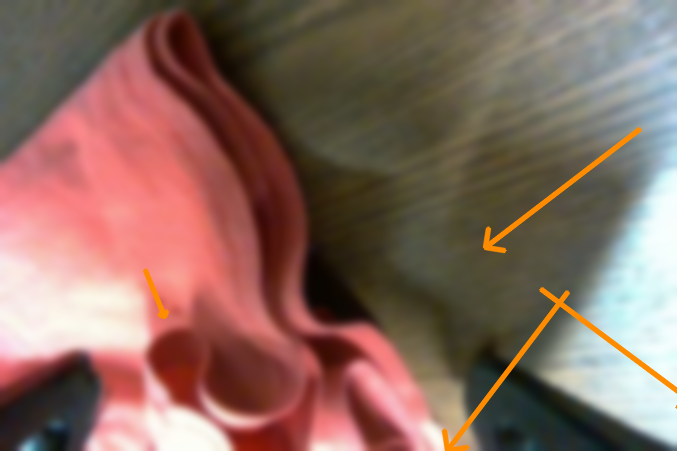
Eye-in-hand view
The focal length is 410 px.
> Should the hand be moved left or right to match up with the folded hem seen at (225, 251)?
left
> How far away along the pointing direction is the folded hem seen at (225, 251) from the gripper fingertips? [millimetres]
about 10 millimetres
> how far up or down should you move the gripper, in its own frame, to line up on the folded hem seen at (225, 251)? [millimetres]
up by 27 millimetres
